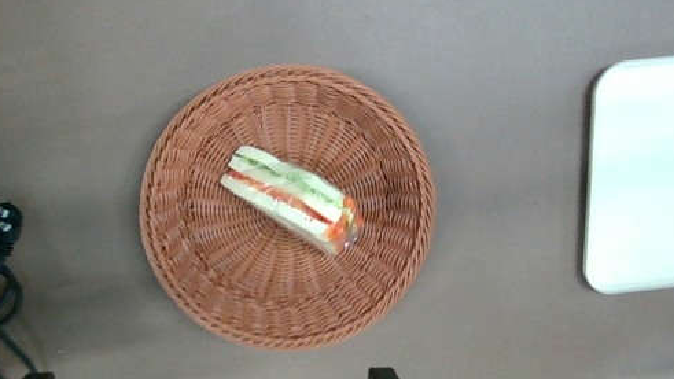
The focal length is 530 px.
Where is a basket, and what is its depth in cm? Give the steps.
Pixel: (287, 208)
Endpoints: (141, 195), (432, 218)
Apparent size = √((432 - 141)² + (218 - 195)²) = 292 px
True size ≈ 29.3 cm
Distance from the camera = focal length · true size / apparent size = 530 · 29.3 / 292 = 53.2 cm
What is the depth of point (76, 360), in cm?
61.4
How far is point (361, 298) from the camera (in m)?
0.58
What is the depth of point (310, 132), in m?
0.55
